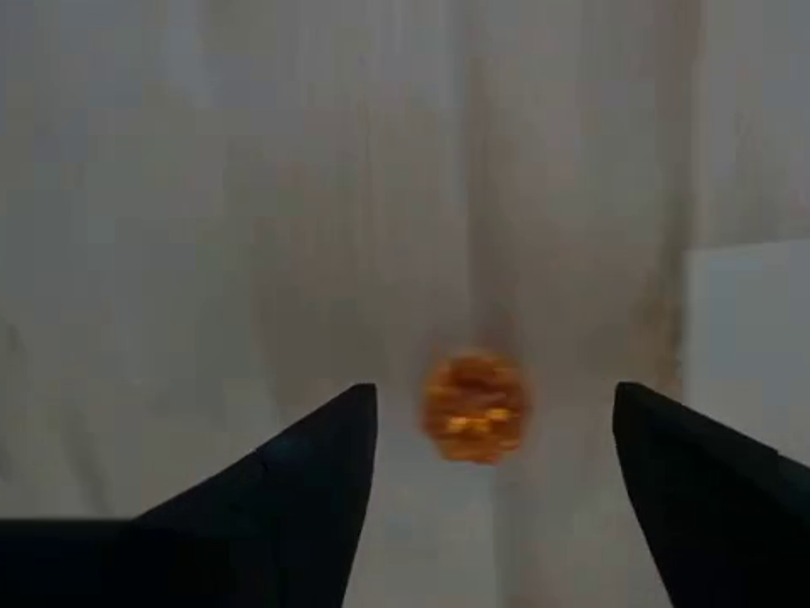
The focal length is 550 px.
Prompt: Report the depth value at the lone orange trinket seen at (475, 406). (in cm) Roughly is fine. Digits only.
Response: 11

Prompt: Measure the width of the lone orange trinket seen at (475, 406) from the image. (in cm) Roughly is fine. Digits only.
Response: 2

